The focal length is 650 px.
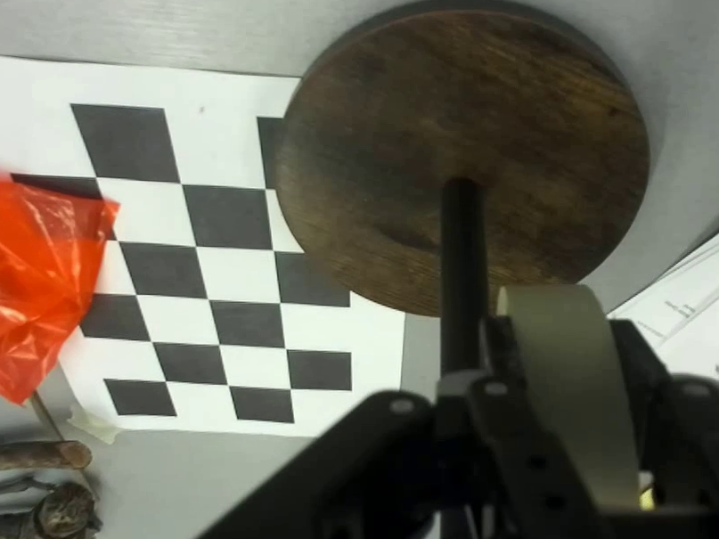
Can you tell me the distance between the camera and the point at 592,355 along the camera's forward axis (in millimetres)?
158

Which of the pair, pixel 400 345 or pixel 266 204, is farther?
pixel 400 345

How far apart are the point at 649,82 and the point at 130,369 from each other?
35.0 cm

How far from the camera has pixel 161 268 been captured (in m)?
0.373

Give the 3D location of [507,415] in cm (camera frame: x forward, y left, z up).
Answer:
(11.4, -2.6, -2.6)

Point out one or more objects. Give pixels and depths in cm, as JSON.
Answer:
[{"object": "pole", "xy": [464, 264], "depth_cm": 25.2}, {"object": "tape", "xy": [569, 375], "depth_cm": 15.4}]

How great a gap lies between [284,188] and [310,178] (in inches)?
0.56

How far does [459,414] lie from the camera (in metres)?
0.125

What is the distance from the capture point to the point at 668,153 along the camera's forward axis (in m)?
0.287

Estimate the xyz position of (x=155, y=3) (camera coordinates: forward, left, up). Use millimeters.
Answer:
(270, 80, 105)

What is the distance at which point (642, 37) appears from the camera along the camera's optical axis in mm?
253

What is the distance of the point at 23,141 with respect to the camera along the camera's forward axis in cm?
32.3

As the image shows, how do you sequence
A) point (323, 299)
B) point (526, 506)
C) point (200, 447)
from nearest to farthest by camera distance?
point (526, 506), point (323, 299), point (200, 447)

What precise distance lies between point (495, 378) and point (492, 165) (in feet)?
0.564

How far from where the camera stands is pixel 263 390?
1.453 feet

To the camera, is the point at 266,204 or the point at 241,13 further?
the point at 266,204

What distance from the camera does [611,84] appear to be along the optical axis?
252mm

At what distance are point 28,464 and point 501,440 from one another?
18.02 inches
